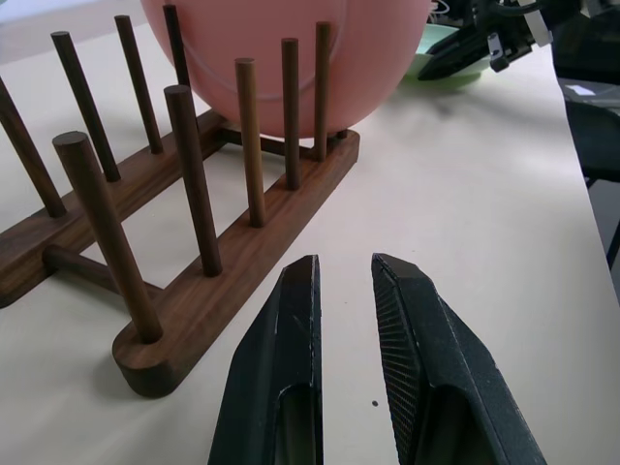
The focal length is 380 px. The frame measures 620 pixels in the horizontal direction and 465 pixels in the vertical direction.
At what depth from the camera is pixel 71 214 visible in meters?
0.198

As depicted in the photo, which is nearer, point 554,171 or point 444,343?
point 444,343

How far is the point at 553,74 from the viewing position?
46.1 centimetres

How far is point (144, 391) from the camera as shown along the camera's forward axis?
5.44 inches

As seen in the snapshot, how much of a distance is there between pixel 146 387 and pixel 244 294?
5.5cm

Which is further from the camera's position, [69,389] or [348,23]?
[348,23]

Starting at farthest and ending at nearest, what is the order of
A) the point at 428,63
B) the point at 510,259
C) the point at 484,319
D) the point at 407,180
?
the point at 428,63 > the point at 407,180 > the point at 510,259 > the point at 484,319

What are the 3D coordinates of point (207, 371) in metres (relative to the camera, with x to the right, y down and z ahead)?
(-0.040, 0.054, 0.150)

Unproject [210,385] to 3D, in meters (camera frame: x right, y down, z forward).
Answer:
(-0.038, 0.058, 0.146)

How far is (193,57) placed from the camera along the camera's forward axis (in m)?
0.248

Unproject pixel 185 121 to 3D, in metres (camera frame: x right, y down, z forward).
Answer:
(-0.040, -0.036, 0.121)

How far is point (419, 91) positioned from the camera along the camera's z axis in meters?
0.398

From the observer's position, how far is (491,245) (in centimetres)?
21.4

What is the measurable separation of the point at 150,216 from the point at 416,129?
226mm

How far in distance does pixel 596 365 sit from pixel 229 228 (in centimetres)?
17.1

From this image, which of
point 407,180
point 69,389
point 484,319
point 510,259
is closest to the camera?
point 69,389

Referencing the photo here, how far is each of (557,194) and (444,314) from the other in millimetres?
238

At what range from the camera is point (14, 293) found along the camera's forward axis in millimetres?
173

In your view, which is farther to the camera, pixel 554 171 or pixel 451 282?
pixel 554 171

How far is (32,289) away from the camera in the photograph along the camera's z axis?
0.180 meters

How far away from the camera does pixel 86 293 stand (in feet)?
0.586

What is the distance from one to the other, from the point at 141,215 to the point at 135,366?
0.119 m

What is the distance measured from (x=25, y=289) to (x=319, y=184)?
15.7 cm
